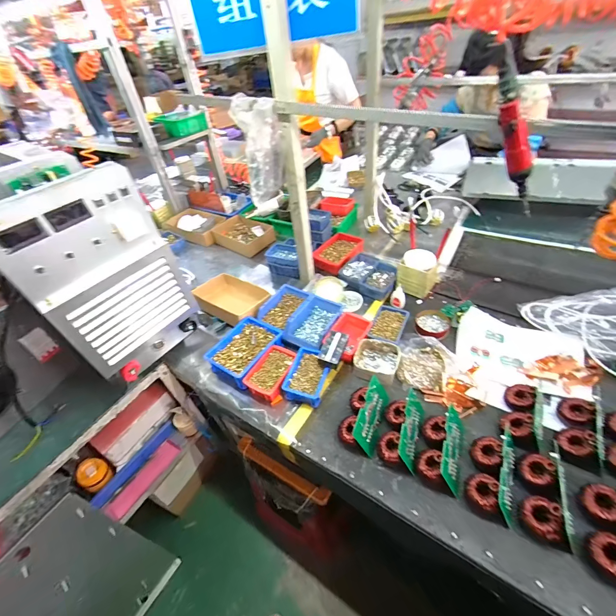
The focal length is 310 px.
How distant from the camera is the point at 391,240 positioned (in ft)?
4.263

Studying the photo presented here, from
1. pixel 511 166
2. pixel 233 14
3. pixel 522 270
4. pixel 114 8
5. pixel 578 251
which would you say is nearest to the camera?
pixel 511 166

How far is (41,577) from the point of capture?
32.94 inches

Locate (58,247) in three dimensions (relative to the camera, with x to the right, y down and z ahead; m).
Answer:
(-0.513, -0.124, 0.636)

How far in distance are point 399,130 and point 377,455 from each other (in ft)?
7.264

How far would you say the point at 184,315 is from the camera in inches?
36.82

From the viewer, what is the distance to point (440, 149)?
177.9 cm

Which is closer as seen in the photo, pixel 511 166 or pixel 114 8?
pixel 511 166

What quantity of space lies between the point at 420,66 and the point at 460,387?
1050 millimetres

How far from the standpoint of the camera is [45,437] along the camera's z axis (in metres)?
0.854

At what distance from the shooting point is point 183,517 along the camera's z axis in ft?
4.066

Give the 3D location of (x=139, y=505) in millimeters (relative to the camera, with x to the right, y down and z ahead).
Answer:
(-574, 673, 1053)

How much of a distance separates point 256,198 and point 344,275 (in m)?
0.440

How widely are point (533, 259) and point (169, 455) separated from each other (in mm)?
1504

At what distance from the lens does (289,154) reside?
85.3 centimetres

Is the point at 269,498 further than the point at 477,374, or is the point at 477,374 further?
the point at 269,498

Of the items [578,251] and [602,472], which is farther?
[578,251]

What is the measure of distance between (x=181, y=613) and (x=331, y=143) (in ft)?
7.495

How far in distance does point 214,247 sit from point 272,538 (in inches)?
48.71

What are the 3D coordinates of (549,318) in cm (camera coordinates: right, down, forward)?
(70.5, 3.0, 90.2)

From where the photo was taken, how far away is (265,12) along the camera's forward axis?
0.658 metres

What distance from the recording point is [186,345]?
1025 mm

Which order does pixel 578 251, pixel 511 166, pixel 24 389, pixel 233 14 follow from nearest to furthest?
1. pixel 511 166
2. pixel 233 14
3. pixel 24 389
4. pixel 578 251
